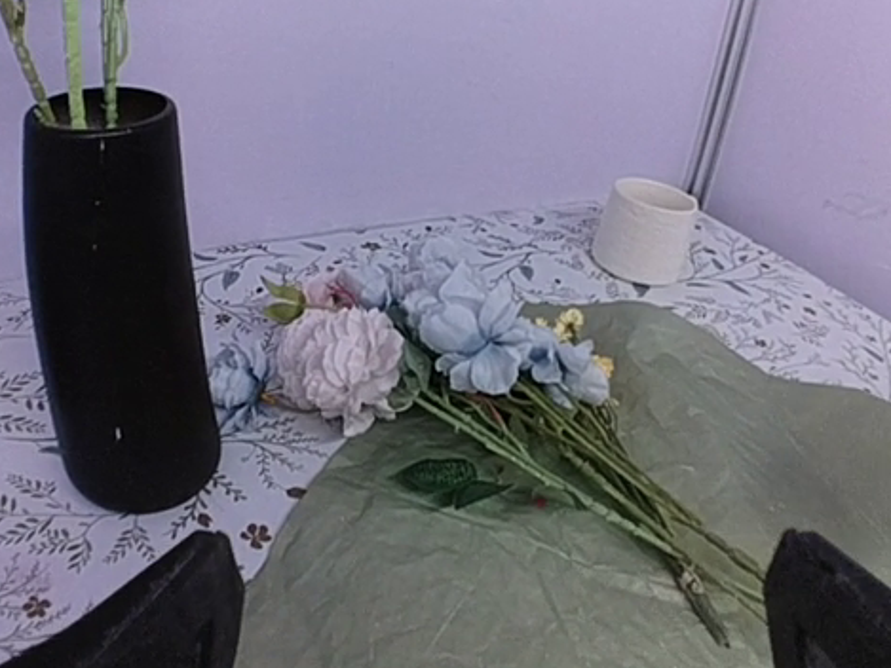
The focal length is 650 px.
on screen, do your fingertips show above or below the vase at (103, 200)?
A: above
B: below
B
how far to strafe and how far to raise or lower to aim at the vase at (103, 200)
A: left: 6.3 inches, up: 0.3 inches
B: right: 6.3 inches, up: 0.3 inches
A
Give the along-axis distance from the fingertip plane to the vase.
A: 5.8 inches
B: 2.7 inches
A
